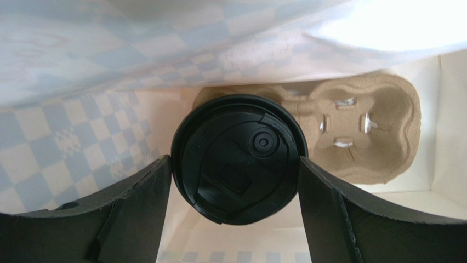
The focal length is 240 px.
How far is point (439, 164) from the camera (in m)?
0.255
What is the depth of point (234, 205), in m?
0.144
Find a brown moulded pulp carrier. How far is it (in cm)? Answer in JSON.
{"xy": [383, 148], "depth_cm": 24.7}
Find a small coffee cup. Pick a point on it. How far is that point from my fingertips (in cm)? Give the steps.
Where the fingertips would meet: at (235, 162), depth ≈ 14.9 cm
Small coffee cup: at (238, 150), depth ≈ 13.6 cm
Forward = object depth - fingertip depth = 13.6 - 14.9 = -1.3 cm
Right of the fingertips ≈ 0.2 cm
Down from the fingertips ≈ -0.8 cm
Total distance = √(forward² + right² + down²) = √((-1.3)² + 0.2² + (-0.8)²) = 1.5 cm
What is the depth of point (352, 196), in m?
0.084
